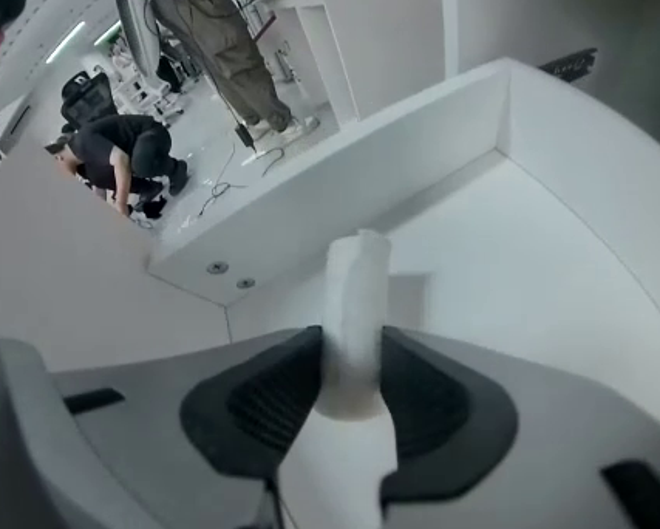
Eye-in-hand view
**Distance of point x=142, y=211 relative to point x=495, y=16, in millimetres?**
I'd say 2010 mm.

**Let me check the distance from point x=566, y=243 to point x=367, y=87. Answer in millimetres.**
Straight line: 742 mm.

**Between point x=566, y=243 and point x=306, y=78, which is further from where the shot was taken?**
Point x=306, y=78, it's more distant.

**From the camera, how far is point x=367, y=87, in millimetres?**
Its depth is about 605 mm.

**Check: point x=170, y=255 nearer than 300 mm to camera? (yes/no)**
yes

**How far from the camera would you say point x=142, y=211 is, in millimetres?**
Roughly 1435 mm.

